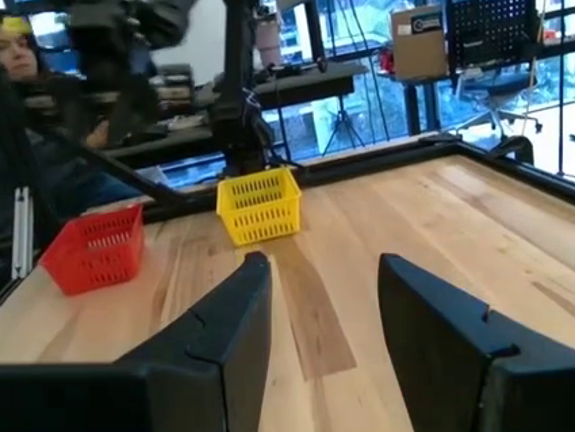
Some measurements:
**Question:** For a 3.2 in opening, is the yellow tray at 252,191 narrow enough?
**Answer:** Nope

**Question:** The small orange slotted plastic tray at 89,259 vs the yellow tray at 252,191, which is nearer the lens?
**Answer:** Closer: the small orange slotted plastic tray

